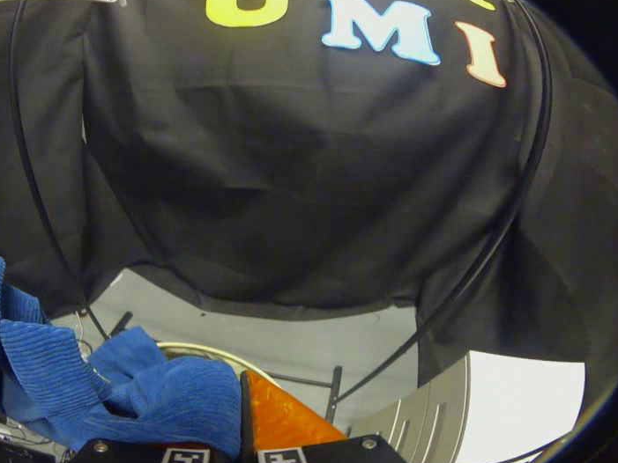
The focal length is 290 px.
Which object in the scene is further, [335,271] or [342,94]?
[335,271]

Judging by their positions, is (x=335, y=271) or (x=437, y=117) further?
(x=335, y=271)

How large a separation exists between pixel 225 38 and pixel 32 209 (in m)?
0.824

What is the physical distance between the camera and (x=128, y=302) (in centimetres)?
100.4

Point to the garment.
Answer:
[144,390]

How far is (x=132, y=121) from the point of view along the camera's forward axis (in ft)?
2.326

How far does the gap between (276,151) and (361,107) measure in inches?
11.64

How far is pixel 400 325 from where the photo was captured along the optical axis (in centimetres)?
118.4

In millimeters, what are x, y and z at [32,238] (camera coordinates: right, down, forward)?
(-835, 11, 557)

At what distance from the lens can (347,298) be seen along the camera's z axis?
45.22 inches

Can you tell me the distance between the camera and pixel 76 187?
71.9cm

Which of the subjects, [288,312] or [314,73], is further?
[288,312]

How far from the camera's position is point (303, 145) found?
0.789 metres

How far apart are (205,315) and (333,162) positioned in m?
0.835

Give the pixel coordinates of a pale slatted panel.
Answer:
[505,416]

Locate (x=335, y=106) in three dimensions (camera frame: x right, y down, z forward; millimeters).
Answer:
(95, -397, 729)

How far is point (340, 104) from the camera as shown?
0.726m

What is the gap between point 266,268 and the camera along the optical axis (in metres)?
1.035

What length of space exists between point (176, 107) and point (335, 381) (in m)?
1.184
